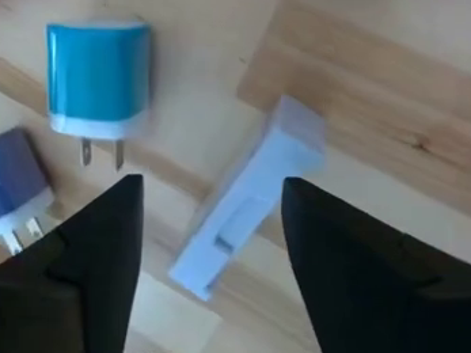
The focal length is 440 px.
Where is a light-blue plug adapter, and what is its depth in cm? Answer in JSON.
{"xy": [94, 78], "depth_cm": 13.3}
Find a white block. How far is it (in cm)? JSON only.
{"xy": [247, 198], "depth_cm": 12.3}
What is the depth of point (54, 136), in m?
0.180
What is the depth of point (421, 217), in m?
0.144
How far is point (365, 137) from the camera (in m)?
0.141
